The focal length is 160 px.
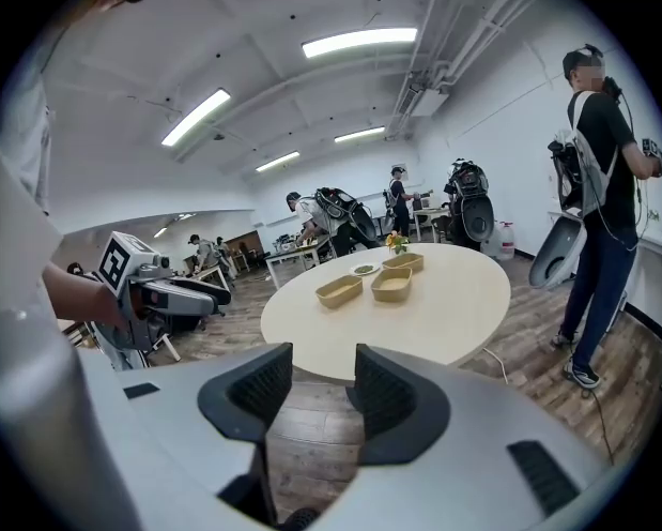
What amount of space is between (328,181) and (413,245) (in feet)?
15.197

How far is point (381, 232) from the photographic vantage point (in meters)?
4.751

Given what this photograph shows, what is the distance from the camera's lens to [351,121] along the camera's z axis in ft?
10.841

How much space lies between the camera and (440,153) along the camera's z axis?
2.987m

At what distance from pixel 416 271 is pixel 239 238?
5.856 metres

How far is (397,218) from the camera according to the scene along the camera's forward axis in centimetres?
335.7

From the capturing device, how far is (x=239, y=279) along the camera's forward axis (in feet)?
15.348

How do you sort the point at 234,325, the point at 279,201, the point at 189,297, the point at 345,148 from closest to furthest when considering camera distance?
1. the point at 189,297
2. the point at 234,325
3. the point at 345,148
4. the point at 279,201

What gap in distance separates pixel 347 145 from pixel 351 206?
376.3 centimetres

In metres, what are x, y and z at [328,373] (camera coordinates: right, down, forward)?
(-0.003, 0.210, 0.280)

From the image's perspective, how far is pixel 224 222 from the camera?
4.843 m

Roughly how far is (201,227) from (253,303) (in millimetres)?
3814

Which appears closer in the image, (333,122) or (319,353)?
(319,353)

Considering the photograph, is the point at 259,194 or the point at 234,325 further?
the point at 259,194

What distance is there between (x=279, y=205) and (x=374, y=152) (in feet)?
11.662

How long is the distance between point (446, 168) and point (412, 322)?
4.312m

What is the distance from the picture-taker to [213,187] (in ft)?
11.947

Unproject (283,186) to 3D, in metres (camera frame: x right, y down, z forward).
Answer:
(-1.582, -2.667, 5.013)

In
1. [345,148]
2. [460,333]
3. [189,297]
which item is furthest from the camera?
[345,148]

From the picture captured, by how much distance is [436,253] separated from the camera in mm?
732

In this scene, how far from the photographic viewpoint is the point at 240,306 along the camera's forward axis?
2659 mm

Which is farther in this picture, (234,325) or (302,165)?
(302,165)

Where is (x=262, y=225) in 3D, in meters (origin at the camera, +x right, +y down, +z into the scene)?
(-2.493, -1.470, 5.512)
